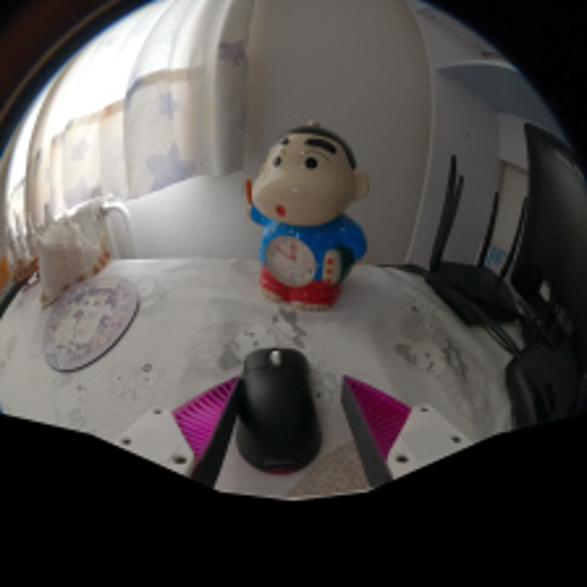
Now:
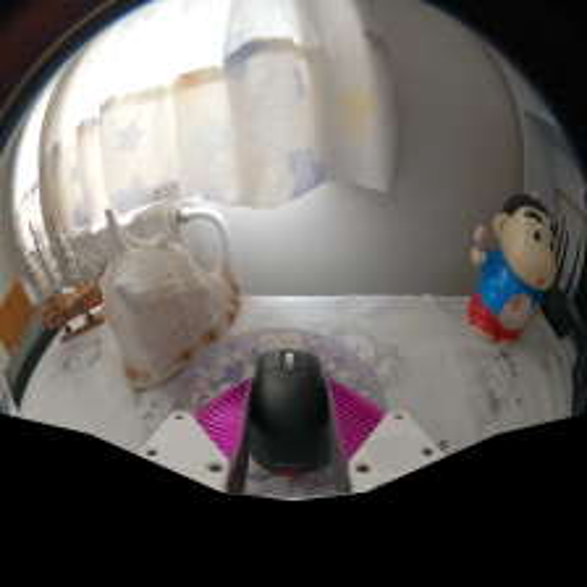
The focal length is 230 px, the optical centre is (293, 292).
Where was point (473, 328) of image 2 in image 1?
[260, 288]
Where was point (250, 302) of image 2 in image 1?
[112, 263]
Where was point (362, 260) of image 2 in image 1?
[233, 242]
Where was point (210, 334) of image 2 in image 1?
[79, 277]
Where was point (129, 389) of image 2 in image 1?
[42, 309]
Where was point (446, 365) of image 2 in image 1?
[197, 309]
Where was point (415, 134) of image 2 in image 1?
[273, 121]
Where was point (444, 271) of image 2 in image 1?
hidden
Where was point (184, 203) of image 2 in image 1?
[105, 199]
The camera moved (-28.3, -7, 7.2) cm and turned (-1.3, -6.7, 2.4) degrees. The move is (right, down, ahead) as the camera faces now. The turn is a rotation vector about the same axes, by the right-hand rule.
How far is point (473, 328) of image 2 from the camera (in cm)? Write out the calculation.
Match in image 1: (260, 288)
Lens distortion: too large to triangulate
Estimated depth ~ 26.4 cm
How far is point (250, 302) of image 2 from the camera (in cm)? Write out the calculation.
Match in image 1: (112, 263)
Lens distortion: too large to triangulate
Estimated depth ~ 34.2 cm
